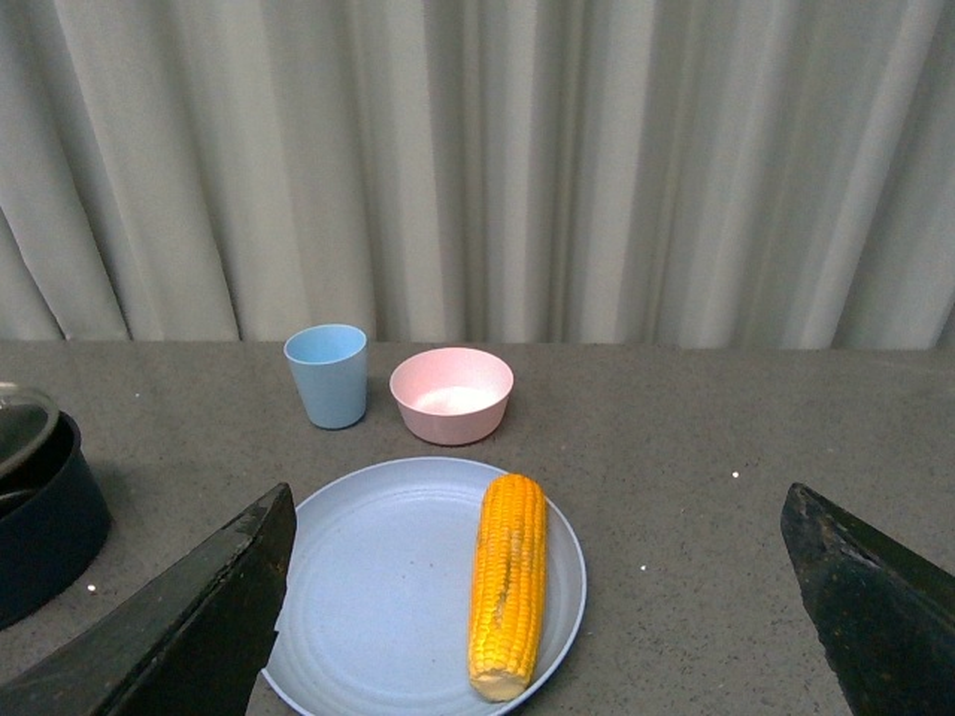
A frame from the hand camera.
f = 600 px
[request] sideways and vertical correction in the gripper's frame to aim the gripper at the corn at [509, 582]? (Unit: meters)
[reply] Right 0.01 meters, then down 0.23 meters.
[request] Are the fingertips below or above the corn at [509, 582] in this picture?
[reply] Above.
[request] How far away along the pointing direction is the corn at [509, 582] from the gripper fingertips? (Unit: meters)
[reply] 0.18 meters.
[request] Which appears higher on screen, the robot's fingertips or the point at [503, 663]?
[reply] The robot's fingertips.
